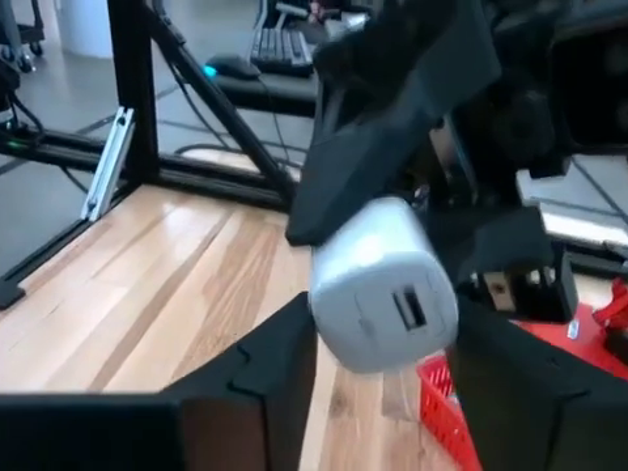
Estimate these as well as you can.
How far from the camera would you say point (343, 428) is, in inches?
13.3
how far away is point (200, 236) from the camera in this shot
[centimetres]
53.5
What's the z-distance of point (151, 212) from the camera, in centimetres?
56.3
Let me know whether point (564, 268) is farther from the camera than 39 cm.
no
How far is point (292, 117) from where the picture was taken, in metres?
0.936
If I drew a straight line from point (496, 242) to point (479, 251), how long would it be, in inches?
0.3
